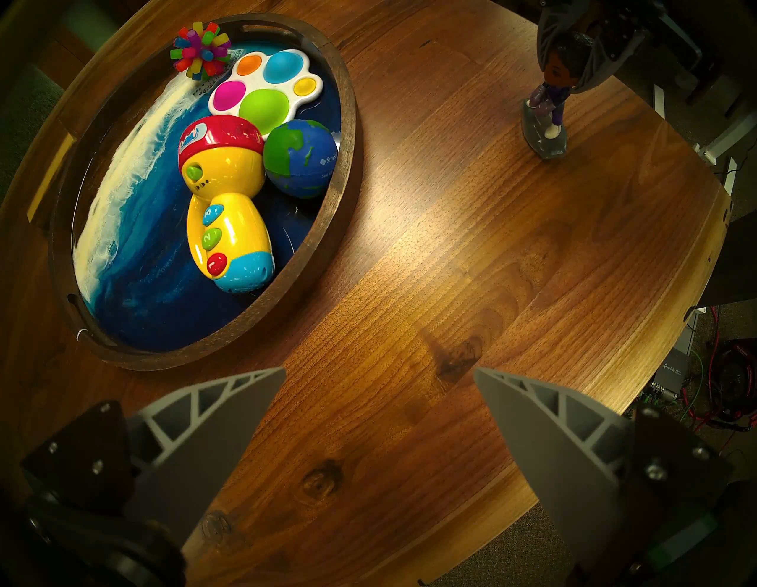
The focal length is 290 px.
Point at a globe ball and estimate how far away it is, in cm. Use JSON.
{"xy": [302, 157], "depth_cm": 21.2}
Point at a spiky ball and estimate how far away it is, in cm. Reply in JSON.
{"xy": [200, 51], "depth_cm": 26.3}
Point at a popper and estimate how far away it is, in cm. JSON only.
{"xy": [266, 88], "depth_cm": 28.5}
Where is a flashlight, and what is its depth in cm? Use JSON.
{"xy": [222, 197], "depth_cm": 22.3}
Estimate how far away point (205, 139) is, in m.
0.20
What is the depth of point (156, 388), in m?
0.28
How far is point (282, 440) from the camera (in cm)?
25.7
